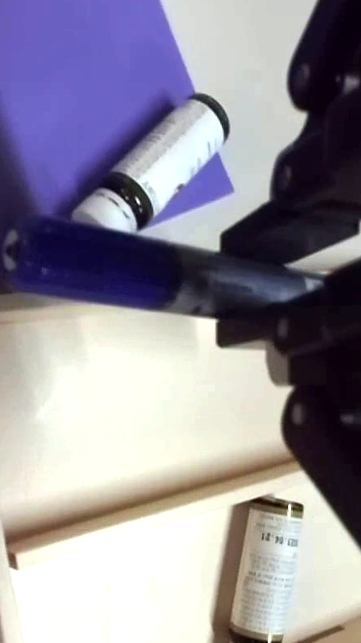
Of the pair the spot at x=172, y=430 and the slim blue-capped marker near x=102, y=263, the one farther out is the spot at x=172, y=430.
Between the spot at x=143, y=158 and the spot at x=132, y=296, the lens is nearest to the spot at x=132, y=296.
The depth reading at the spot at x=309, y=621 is 11.0 inches.
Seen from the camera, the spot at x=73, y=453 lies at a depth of 9.0 inches.
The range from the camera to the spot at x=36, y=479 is 8.7 inches.
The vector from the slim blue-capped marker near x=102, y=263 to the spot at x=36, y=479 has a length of 4.3 inches.
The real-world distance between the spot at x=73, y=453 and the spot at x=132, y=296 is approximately 4.0 inches.
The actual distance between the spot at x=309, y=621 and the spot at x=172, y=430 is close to 4.9 inches.
